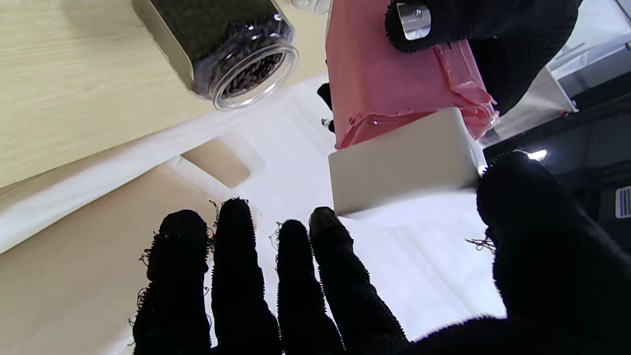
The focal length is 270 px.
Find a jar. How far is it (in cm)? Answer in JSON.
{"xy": [224, 38], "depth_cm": 21.2}
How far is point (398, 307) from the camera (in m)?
0.635
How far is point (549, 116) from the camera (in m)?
2.594
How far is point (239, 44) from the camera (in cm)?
21.8
